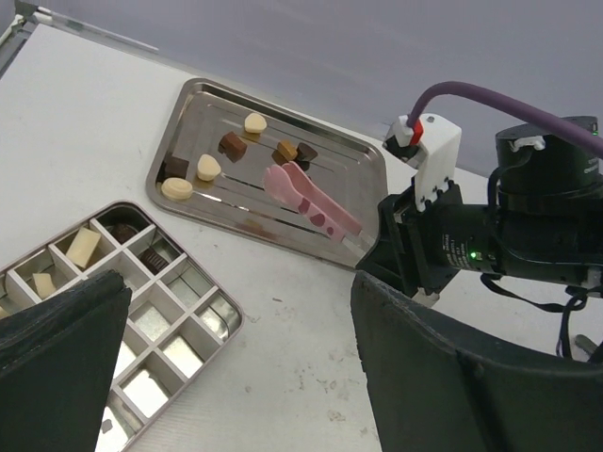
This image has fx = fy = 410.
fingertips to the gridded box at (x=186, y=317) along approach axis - 0.095 m
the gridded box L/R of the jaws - left
